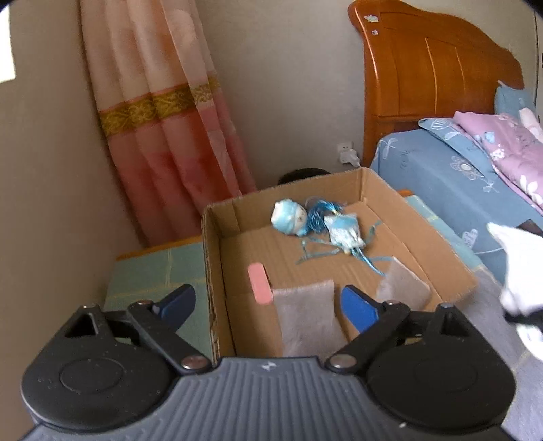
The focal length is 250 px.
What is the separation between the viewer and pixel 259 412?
4.3 cm

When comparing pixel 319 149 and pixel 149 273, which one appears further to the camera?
pixel 319 149

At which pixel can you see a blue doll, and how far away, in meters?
(319,222), 0.347 meters

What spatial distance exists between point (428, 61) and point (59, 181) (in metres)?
1.337

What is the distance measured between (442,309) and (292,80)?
102.0 centimetres

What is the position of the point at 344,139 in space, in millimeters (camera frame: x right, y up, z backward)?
(360, 417, -1111)

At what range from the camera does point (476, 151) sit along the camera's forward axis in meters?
0.662

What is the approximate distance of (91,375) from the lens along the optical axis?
0.044 m

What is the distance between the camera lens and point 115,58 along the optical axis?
382mm

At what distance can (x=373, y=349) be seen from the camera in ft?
0.207

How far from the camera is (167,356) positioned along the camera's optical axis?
61 millimetres

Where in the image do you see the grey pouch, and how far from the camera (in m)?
(305,319), 0.236 m

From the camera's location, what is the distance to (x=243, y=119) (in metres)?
0.934

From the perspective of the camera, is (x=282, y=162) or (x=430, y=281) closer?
(x=430, y=281)

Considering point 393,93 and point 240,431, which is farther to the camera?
point 393,93

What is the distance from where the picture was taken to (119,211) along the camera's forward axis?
0.520 metres

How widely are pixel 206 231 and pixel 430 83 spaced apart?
115.6 centimetres

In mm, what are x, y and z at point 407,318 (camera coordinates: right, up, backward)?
(52, -34, -80)

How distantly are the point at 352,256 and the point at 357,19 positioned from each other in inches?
38.50

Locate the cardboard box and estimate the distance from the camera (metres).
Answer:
(451, 268), 0.214 metres
